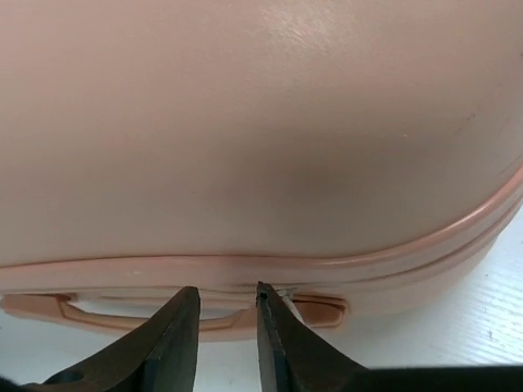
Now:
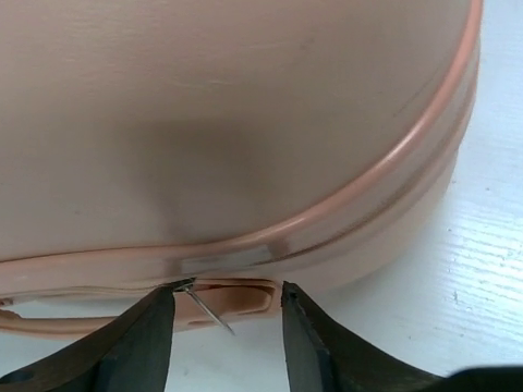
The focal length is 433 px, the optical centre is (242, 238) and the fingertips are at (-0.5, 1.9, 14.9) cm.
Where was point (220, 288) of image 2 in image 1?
[299, 302]
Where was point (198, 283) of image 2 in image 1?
[289, 293]
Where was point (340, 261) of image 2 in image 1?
[402, 291]
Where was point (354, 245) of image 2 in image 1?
[420, 278]
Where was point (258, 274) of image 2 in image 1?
[336, 292]
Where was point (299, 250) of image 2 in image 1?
[379, 276]
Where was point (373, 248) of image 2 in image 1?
[428, 284]
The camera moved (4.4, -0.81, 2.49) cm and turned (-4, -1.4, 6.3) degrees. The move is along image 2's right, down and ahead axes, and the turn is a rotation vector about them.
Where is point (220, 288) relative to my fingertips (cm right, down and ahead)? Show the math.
Same point in image 1: (299, 302)
Lens distortion: small
With the camera's turn undone = (299, 302) rotated by (4, 1.4, -6.3) degrees = (314, 264)
Parallax in x = 314 - 220 = 94 px
Pixels from centre = 314 - 242 = 72 px
Depth = (focal length * move right - pixels from centre * move ahead) / parallax = (433 * 4.4 - 72 * 2.49) / 94 = (1905.2 - 179.28) / 94 = 1725.92 / 94 = 18.4 cm
Right of the camera = (x - centre x) * depth / focal length = (220 - 242) * 18.4 / 433 = -0.9 cm
Down from the camera = (y - centre y) * depth / focal length = (288 - 238) * 18.4 / 433 = 2.1 cm
From the fingertips = (right, down, depth) - fingertips = (-0.9, 2.1, 18.4) - (-0.5, 1.9, 14.9) = (-0.4, 0.2, 3.5) cm
Would the fingertips close on that exact spot? no
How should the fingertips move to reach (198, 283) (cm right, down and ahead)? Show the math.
Same point in image 1: (289, 293)
Lens distortion: small
With the camera's turn undone = (289, 293) rotated by (4, 1.4, -6.3) degrees = (303, 257)
Parallax in x = 303 - 198 = 105 px
Pixels from centre = 303 - 242 = 61 px
Depth = (focal length * move right - pixels from centre * move ahead) / parallax = (433 * 4.4 - 61 * 2.49) / 105 = (1905.2 - 151.89) / 105 = 1753.31 / 105 = 16.7 cm
Right of the camera = (x - centre x) * depth / focal length = (198 - 242) * 16.7 / 433 = -1.7 cm
Down from the camera = (y - centre y) * depth / focal length = (283 - 238) * 16.7 / 433 = 1.7 cm
From the fingertips = (right, down, depth) - fingertips = (-1.7, 1.7, 16.7) - (-0.5, 1.9, 14.9) = (-1.2, -0.2, 1.8) cm
Would the fingertips close on that exact spot? maybe
